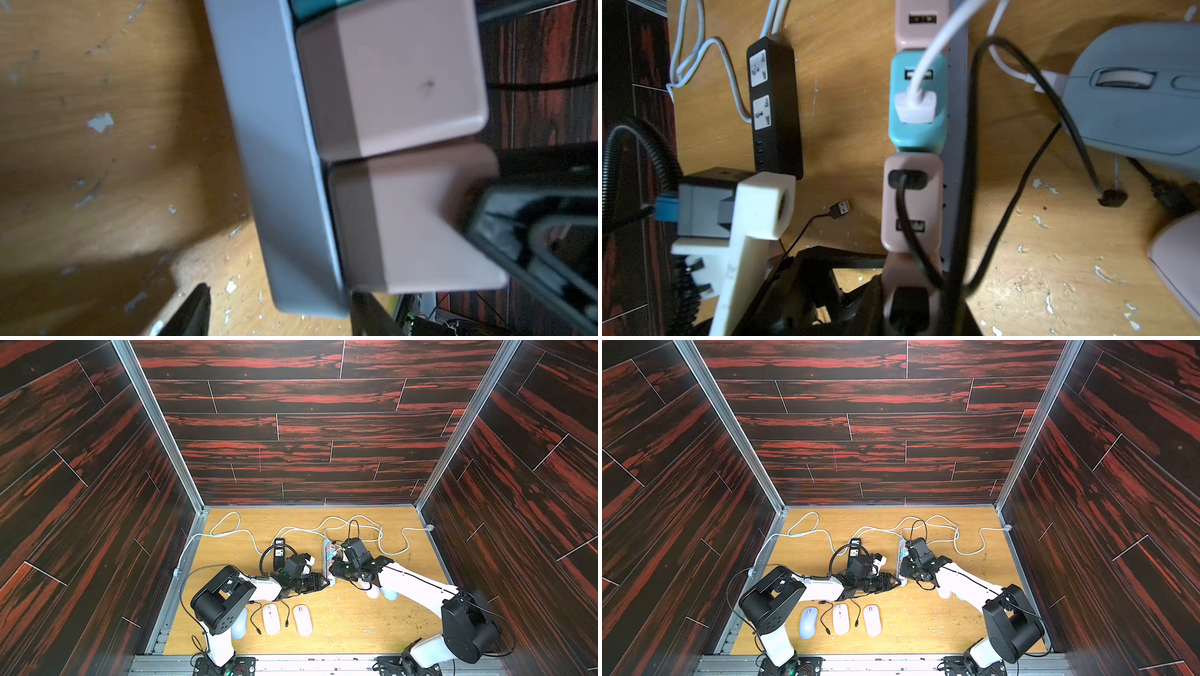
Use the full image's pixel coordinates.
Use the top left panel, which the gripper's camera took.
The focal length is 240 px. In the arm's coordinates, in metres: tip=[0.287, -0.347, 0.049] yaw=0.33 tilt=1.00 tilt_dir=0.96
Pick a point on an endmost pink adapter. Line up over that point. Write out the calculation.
Endmost pink adapter: at (405, 229)
Where the gripper would land: (275, 293)
Offset right in the image ≈ 0.004 m
Offset up in the image ≈ 0.029 m
Image right, in the arm's axes = (cos(yaw), sin(yaw)) = (cos(0.33), sin(0.33)) = (0.946, 0.324)
Image up, in the arm's axes = (-sin(yaw), cos(yaw)) = (-0.324, 0.946)
Move = offset right * image right + offset up * image up = 0.004 * (0.946, 0.324) + 0.029 * (-0.324, 0.946) = (-0.006, 0.029) m
Target = tip + move = (0.287, -0.347) + (-0.006, 0.029) = (0.281, -0.318) m
Distance to move = sqrt((-0.006)^2 + 0.029^2) = 0.030 m
Lined up before the move (within 0.02 m)? 0.030 >= 0.02, so no
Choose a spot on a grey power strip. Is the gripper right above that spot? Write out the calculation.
Grey power strip: at (258, 109)
Where the gripper would land: (275, 293)
Offset right in the image ≈ -0.023 m
Offset up in the image ≈ 0.064 m
Image right, in the arm's axes = (cos(yaw), sin(yaw)) = (cos(0.33), sin(0.33)) = (0.946, 0.324)
Image up, in the arm's axes = (-sin(yaw), cos(yaw)) = (-0.324, 0.946)
Move = offset right * image right + offset up * image up = -0.023 * (0.946, 0.324) + 0.064 * (-0.324, 0.946) = (-0.042, 0.053) m
Target = tip + move = (0.287, -0.347) + (-0.042, 0.053) = (0.245, -0.294) m
Distance to move = sqrt((-0.042)^2 + 0.053^2) = 0.068 m
Lined up (within 0.02 m)? 0.068 >= 0.02, so no
